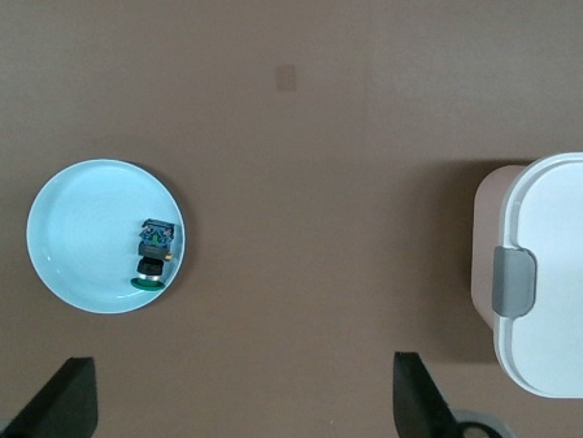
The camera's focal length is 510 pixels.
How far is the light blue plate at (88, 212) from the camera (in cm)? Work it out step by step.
Actual size ≈ 18.1 cm
Edges: (106, 160), (106, 312)
Apparent size = 312 - 160 = 152 px
Distance from the camera = focal length · actual size / apparent size = 510 · 18.1 / 152 = 60.7 cm
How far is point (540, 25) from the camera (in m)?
0.59
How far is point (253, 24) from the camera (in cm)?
58.3
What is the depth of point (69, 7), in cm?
57.8
